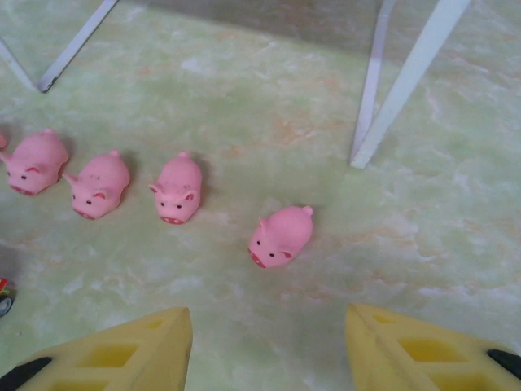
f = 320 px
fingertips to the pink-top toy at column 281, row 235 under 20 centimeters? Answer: yes
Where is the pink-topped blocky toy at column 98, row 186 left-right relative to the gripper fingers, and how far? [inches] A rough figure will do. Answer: left: 4 inches
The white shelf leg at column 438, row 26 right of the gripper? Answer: yes
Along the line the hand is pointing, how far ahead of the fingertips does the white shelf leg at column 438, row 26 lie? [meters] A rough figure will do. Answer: 0.09 meters
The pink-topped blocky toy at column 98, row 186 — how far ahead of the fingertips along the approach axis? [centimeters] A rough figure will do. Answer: 13 centimeters
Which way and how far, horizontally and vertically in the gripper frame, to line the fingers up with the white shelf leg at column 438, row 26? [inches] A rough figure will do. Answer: right: 3 inches / up: 3 inches
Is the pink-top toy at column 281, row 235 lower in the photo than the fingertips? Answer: no
